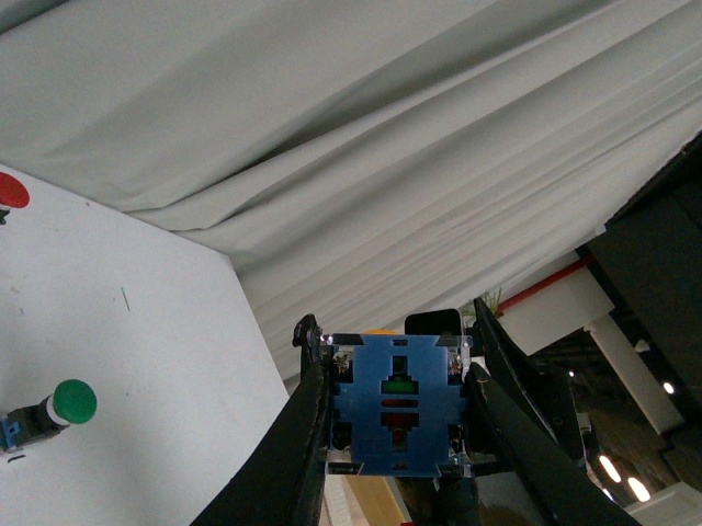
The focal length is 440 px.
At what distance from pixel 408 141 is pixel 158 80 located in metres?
0.42

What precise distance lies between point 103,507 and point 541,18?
32.11 inches

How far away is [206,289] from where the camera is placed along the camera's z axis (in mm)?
843

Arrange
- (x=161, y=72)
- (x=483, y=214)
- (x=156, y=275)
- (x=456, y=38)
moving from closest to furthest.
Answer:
(x=161, y=72)
(x=456, y=38)
(x=156, y=275)
(x=483, y=214)

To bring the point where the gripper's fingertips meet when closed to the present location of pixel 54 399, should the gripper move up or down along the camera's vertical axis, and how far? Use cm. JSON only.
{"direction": "down", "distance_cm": 8.0}

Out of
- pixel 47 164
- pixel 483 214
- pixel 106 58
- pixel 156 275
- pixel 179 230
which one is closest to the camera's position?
pixel 106 58

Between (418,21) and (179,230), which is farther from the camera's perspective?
(179,230)

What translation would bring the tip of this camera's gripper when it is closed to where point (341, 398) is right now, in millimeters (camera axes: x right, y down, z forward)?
(-11, 6, -9)

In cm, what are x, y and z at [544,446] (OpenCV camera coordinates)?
(3.2, 3.0, 7.2)

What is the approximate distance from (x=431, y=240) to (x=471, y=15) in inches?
28.93

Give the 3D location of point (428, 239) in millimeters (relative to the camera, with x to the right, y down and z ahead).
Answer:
(217, -84, 1235)

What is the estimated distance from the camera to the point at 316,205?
89.2 centimetres

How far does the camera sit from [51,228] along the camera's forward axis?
532mm

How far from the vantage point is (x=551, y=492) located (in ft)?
0.21

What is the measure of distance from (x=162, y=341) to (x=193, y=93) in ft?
1.12

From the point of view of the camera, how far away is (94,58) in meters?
0.41

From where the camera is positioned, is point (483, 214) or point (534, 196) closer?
point (483, 214)

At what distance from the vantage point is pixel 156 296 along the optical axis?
0.67 metres

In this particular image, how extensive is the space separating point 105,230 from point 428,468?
2.187 feet

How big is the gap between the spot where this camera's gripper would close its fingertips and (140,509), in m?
0.47

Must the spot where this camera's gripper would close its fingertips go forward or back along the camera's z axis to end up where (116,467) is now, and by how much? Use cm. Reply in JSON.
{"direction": "forward", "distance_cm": 34.3}

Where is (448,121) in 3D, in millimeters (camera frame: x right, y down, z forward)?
(164, -252, 741)

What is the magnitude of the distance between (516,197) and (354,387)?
1232 millimetres

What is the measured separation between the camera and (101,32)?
1.292ft

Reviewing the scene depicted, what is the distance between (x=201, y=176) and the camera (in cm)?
65.9

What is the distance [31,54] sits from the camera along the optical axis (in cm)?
38.9

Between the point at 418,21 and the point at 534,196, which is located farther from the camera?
the point at 534,196
